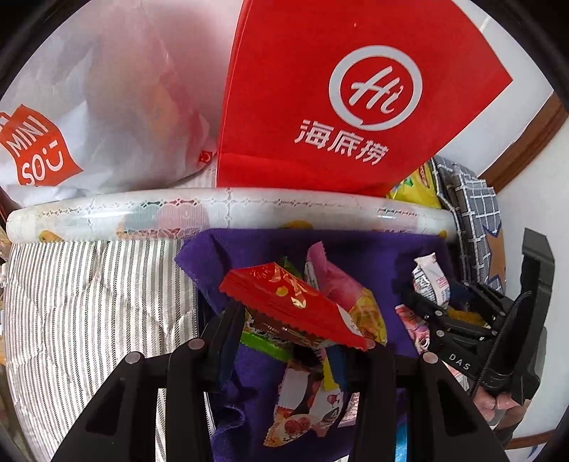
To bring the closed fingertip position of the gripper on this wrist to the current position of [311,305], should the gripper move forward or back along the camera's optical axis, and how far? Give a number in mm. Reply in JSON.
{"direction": "back", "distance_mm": 52}

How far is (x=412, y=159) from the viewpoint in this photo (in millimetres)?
199

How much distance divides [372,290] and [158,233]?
221 mm

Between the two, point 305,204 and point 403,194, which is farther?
point 403,194

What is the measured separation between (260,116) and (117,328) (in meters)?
0.217

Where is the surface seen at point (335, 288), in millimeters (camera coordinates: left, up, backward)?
(-40, -30, -154)

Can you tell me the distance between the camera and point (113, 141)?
0.352ft

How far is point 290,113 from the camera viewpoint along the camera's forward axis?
152mm

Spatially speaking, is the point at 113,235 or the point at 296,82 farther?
the point at 113,235

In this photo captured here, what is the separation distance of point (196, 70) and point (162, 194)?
0.498 ft

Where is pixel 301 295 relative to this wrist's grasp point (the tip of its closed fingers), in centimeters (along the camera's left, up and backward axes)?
(-0.8, 1.6, 4.9)

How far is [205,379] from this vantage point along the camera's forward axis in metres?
0.061

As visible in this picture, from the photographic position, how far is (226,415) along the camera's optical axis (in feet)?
0.380

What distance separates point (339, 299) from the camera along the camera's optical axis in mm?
147

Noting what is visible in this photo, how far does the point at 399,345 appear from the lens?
207 millimetres

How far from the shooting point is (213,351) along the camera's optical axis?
0.234ft

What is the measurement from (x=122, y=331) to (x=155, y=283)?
0.185 ft

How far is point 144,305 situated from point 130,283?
0.025 metres

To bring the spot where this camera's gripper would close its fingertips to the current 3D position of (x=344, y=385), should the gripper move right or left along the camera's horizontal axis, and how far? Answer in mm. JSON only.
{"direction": "right", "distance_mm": 23}

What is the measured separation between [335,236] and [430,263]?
0.378ft

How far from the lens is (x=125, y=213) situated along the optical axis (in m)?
0.140

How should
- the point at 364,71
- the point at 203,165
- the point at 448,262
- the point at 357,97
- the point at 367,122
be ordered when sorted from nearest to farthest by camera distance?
1. the point at 364,71
2. the point at 357,97
3. the point at 367,122
4. the point at 203,165
5. the point at 448,262

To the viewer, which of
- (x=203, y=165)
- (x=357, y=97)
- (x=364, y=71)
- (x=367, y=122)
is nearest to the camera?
(x=364, y=71)

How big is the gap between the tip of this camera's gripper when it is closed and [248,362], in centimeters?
7.1

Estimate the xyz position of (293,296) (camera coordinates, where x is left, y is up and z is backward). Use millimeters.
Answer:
(-5, -18, -79)

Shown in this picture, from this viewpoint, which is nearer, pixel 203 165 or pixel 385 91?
pixel 385 91

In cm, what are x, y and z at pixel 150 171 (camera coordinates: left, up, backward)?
(11.2, 6.5, -15.6)
